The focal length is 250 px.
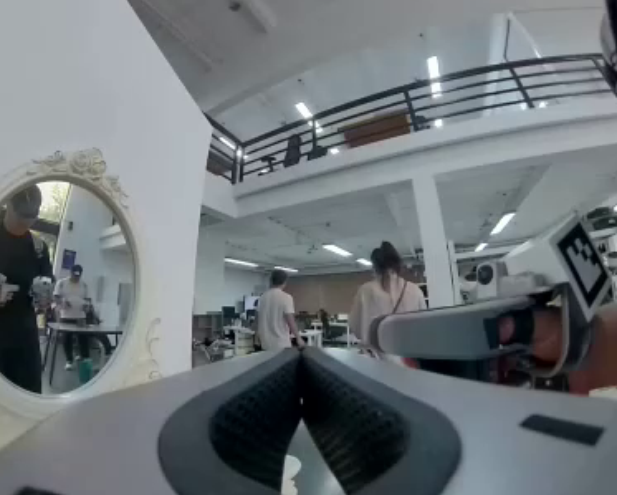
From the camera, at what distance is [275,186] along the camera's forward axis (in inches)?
124.14

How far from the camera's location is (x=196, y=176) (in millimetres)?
971

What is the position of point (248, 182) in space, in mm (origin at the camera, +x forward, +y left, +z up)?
(3368, 836, 905)

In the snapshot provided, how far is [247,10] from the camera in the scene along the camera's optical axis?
9.678 feet

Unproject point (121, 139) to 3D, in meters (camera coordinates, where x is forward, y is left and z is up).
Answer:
(0.634, 0.590, 0.335)

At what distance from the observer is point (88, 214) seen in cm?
56.3

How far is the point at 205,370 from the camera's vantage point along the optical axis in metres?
0.086

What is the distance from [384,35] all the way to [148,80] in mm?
3771

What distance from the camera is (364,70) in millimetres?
3632

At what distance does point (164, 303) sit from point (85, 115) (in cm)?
64.3

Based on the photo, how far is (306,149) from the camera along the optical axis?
3478 millimetres

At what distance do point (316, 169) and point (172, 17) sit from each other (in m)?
3.693

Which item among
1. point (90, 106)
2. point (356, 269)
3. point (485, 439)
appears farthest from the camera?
point (356, 269)

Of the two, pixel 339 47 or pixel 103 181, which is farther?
pixel 339 47

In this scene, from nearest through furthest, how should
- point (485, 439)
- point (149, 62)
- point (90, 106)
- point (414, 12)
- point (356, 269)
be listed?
point (485, 439) → point (90, 106) → point (149, 62) → point (414, 12) → point (356, 269)

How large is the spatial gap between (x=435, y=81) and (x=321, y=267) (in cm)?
397.5

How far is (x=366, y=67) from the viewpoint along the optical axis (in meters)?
3.593

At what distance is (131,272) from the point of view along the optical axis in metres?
0.680

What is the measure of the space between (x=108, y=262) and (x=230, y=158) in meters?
3.325

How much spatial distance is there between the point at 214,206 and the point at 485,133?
329.3 centimetres

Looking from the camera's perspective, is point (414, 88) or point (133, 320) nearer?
point (133, 320)

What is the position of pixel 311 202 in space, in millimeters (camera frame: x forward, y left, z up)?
(3010, -41, 547)

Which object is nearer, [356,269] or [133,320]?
[133,320]
